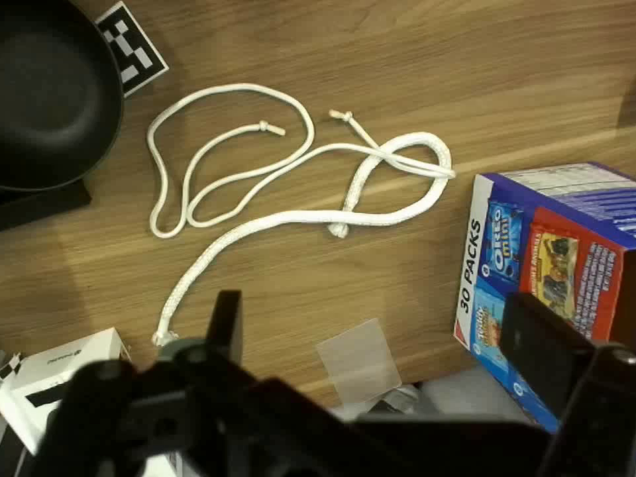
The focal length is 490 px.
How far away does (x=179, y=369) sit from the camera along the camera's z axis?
0.11 m

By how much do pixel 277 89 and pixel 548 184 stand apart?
1.062 feet

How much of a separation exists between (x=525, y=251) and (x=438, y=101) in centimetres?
19.0

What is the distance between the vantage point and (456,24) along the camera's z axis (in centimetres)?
52.7

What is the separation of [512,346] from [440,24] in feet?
1.48

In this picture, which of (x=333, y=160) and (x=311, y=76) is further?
(x=333, y=160)

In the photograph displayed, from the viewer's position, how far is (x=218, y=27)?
464 millimetres

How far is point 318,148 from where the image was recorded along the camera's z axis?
53.7 centimetres

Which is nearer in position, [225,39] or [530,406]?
[225,39]

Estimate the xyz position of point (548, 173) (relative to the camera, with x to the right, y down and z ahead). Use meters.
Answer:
(0.275, -0.077, 0.606)

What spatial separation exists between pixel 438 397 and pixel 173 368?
2.184 feet

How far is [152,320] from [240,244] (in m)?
0.14

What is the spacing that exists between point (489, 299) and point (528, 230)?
111 millimetres

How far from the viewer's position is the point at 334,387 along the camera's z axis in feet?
2.29

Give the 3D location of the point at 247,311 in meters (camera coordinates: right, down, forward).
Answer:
(-0.090, 0.093, 0.609)

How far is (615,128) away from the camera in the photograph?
63.5cm

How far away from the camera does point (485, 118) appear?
22.92 inches

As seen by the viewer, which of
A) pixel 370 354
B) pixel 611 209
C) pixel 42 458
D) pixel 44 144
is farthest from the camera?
pixel 370 354

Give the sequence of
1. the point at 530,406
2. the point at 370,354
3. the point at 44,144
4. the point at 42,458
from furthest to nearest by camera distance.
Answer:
the point at 370,354, the point at 530,406, the point at 44,144, the point at 42,458

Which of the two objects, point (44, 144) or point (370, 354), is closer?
point (44, 144)

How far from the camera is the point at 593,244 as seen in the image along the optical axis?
1.494 feet

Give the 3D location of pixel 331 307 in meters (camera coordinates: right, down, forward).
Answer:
(0.017, 0.091, 0.639)

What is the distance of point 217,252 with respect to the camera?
0.55 metres
